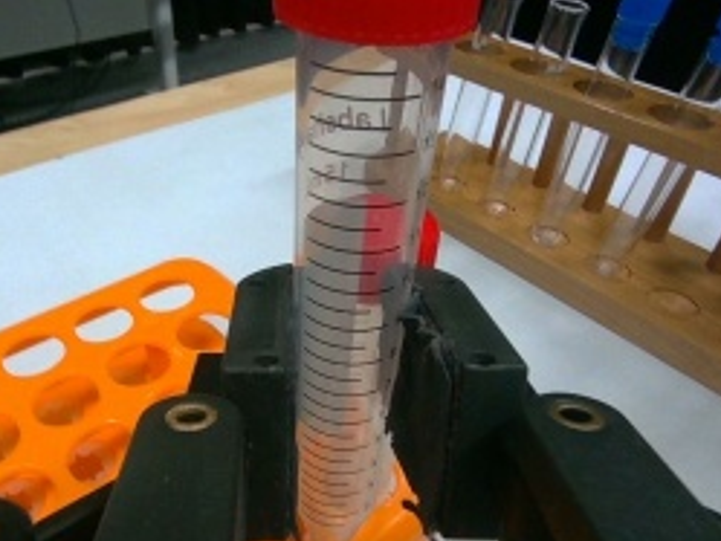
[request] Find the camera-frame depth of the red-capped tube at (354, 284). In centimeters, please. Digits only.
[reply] 7.0
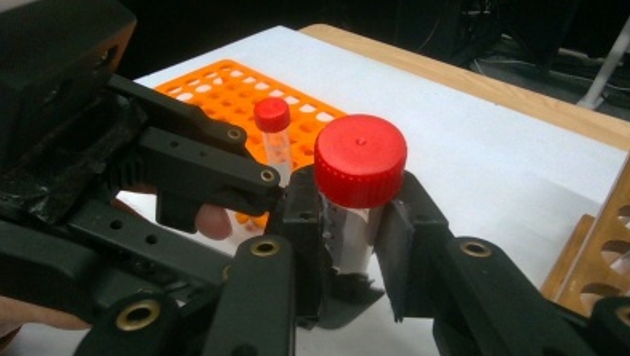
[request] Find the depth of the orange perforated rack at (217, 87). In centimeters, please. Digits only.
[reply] 36.9
